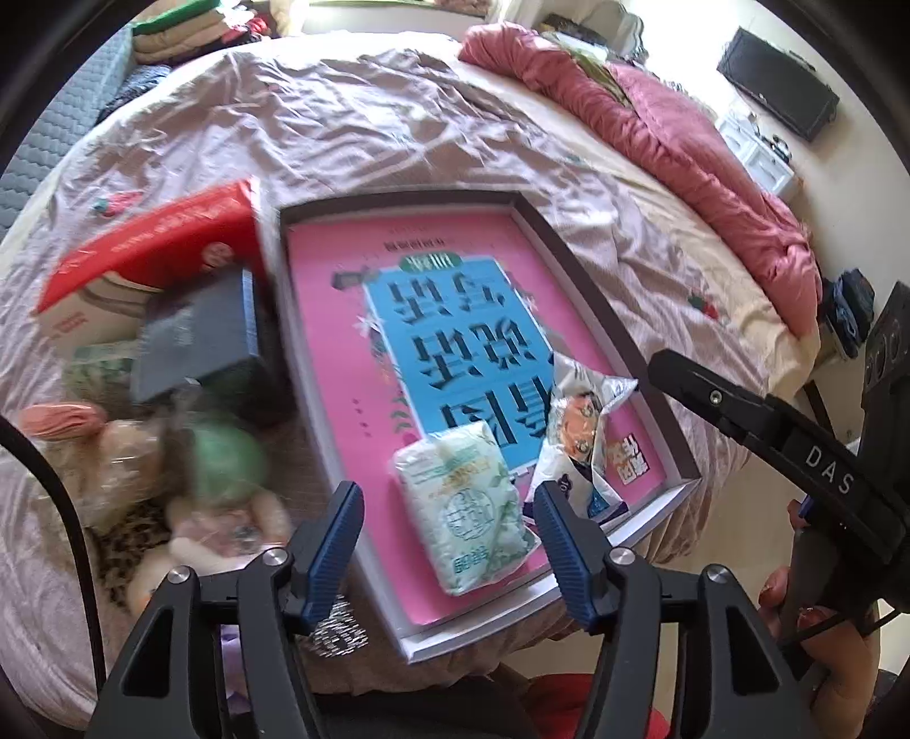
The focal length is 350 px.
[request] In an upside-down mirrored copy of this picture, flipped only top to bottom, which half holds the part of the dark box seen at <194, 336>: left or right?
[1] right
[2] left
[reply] [2] left
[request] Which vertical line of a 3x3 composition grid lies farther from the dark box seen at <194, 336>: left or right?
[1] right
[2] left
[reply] [1] right
